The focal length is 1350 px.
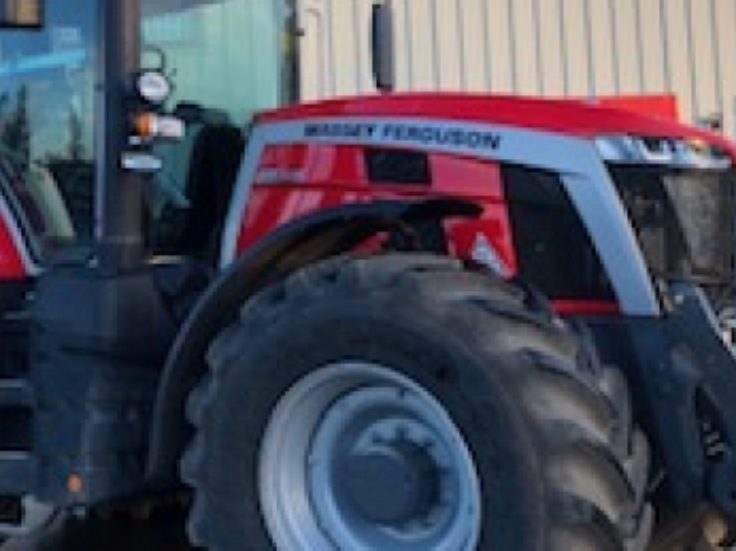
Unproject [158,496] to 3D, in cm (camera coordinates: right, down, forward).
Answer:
(-79, 84, 506)

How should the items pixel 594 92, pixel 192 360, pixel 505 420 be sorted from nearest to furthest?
pixel 505 420 < pixel 192 360 < pixel 594 92

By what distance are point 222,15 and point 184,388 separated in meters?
1.71

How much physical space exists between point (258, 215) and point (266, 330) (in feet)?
2.32

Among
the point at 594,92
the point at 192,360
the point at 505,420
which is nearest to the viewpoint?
the point at 505,420

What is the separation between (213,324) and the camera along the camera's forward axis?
4.23 m

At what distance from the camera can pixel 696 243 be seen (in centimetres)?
438

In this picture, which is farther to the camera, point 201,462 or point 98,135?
point 98,135

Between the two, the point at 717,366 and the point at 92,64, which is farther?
the point at 92,64

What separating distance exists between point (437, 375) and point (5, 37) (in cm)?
249

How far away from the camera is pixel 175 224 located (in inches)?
193

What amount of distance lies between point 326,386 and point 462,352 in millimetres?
525

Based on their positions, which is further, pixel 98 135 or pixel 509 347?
pixel 98 135

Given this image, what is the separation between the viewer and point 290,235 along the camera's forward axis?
13.3ft

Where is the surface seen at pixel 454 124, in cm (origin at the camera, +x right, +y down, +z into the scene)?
(27, -47, 422)

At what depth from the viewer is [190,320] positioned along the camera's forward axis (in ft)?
13.8

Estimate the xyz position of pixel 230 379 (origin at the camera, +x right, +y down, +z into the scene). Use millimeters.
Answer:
(-406, 309, 3978)

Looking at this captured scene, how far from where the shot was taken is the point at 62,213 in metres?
4.96

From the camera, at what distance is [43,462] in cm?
461

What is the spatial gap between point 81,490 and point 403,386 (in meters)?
1.26

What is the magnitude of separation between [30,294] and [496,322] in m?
1.98

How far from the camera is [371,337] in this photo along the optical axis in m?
3.79

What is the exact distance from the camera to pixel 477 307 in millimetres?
3680
